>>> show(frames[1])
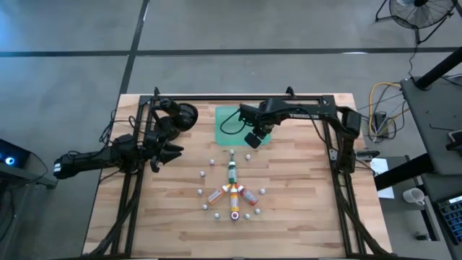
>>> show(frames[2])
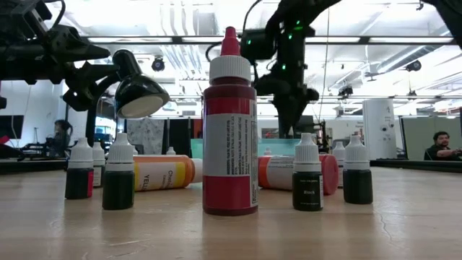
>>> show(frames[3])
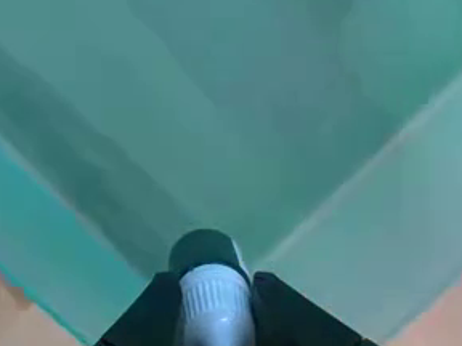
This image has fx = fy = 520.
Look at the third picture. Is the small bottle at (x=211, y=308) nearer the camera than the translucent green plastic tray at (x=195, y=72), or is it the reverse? the small bottle
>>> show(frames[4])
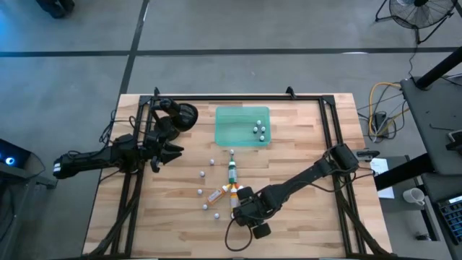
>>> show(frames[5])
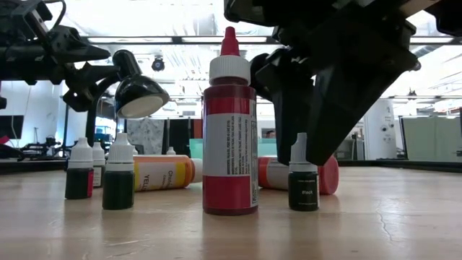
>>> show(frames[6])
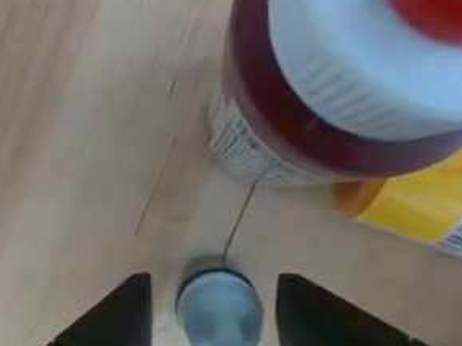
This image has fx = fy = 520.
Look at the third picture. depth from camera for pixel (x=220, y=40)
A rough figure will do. about 17 centimetres
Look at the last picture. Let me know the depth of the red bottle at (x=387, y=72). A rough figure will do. about 5 centimetres
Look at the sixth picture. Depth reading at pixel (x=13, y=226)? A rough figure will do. about 13 centimetres
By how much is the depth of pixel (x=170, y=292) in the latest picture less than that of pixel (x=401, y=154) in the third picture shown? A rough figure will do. 6 centimetres
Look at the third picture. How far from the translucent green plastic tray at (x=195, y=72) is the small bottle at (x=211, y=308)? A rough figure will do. about 10 centimetres
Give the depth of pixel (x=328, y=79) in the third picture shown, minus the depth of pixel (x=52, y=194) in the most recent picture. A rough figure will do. 5 centimetres
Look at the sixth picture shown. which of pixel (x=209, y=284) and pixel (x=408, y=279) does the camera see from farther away pixel (x=408, y=279)
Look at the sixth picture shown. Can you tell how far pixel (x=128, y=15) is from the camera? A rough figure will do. about 14 centimetres
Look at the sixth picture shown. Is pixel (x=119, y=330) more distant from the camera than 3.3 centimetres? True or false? true
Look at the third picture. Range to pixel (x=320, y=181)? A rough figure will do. about 19 centimetres
